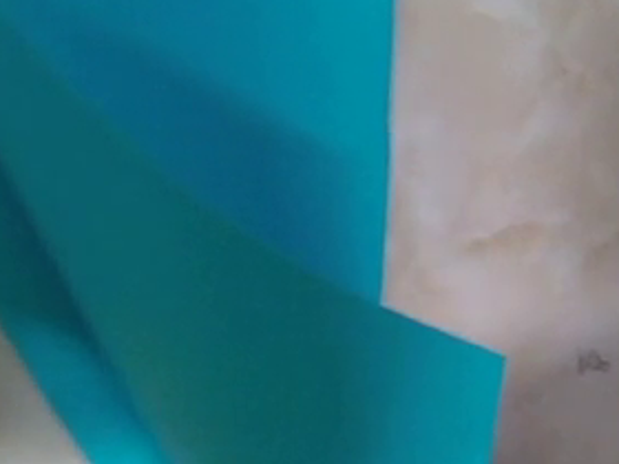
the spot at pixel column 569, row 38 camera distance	165 mm
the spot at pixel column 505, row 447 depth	179 mm
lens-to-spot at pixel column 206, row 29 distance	112 mm
